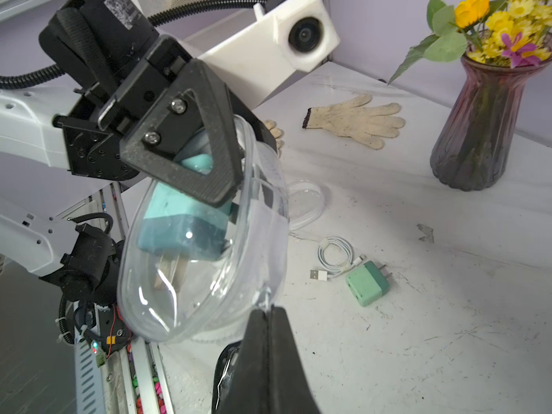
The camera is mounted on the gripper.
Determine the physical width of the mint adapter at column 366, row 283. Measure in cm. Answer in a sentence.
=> In reality, the mint adapter at column 366, row 283 is 5.0 centimetres wide.
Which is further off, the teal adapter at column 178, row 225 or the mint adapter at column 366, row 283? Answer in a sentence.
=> Comparing the teal adapter at column 178, row 225 with the mint adapter at column 366, row 283, the object at greater depth is the mint adapter.
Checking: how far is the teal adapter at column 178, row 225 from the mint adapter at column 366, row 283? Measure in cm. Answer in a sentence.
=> Going straight from the teal adapter at column 178, row 225 to the mint adapter at column 366, row 283 covers 33.2 centimetres.
